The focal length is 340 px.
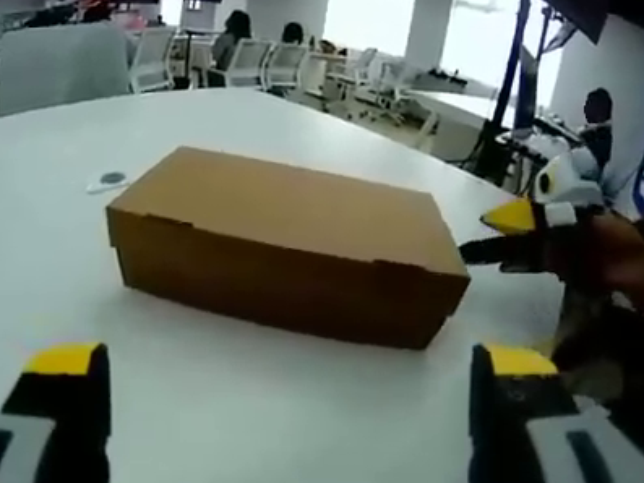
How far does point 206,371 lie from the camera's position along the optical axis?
24.1 cm

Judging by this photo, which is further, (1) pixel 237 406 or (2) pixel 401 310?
(2) pixel 401 310

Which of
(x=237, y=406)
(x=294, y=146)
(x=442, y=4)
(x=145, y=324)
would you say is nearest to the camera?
(x=237, y=406)

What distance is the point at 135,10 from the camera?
2.441m

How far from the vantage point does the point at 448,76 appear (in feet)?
13.145

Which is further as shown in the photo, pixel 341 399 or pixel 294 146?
pixel 294 146

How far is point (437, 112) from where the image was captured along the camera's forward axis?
206.8cm

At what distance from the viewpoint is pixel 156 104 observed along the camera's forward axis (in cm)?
79.4

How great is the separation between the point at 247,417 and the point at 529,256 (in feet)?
1.035

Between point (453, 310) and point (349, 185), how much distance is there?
6.59 inches

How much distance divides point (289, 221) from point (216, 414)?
0.536ft

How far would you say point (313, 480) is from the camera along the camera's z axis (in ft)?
0.619

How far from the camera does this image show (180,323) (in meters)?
0.272

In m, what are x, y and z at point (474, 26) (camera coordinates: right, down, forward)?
(2.182, -2.793, 3.621)

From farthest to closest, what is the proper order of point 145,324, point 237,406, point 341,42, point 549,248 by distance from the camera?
1. point 341,42
2. point 549,248
3. point 145,324
4. point 237,406

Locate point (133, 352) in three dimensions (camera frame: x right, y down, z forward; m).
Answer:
(-0.147, 0.094, 0.234)

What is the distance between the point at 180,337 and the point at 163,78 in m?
2.638

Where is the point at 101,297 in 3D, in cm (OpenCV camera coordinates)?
(-20.0, 5.8, 26.5)

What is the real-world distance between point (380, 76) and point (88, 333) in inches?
183.49

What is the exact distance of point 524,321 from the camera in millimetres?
362

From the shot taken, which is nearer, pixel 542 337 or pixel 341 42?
pixel 542 337

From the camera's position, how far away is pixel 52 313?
0.754 feet

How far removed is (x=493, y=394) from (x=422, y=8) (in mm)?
5304
